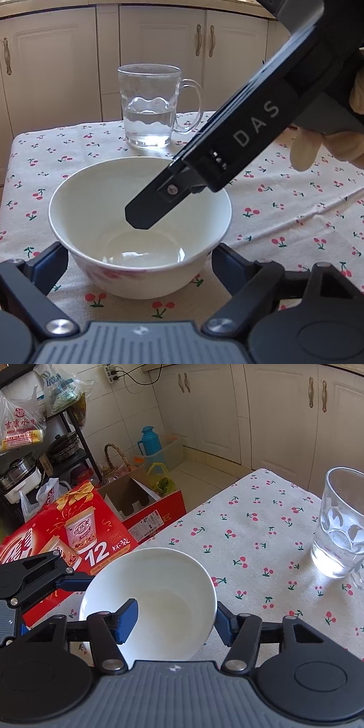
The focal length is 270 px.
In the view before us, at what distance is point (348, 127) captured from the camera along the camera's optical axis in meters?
0.13

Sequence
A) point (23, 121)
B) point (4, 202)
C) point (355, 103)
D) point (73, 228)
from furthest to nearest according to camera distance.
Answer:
1. point (23, 121)
2. point (4, 202)
3. point (73, 228)
4. point (355, 103)

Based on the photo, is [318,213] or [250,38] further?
[250,38]

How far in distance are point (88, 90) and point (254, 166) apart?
85.4 centimetres

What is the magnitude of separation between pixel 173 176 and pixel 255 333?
7.8cm

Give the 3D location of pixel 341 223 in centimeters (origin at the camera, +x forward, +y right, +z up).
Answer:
(24.3, 16.4, -4.1)

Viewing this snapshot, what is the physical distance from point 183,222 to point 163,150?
17.1cm

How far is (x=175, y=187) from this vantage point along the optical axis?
0.402 ft

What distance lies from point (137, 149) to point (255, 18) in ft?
3.77

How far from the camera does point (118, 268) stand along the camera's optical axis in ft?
0.37

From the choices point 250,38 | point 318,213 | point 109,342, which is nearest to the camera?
point 109,342

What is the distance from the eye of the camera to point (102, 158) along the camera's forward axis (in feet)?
1.02

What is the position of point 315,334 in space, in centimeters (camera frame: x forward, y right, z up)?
(5.3, 3.3, -3.6)

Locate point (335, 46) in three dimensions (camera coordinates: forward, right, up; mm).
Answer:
(83, 60, 50)

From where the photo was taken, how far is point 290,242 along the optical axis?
0.716 feet

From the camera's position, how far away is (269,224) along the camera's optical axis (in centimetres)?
23.6

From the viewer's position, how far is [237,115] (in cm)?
9.3

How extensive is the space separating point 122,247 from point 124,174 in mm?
53

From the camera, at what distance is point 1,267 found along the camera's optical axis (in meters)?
0.08

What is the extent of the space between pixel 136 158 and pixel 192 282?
96mm

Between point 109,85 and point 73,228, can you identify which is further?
point 109,85

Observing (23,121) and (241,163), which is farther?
(23,121)

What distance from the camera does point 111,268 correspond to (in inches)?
4.44
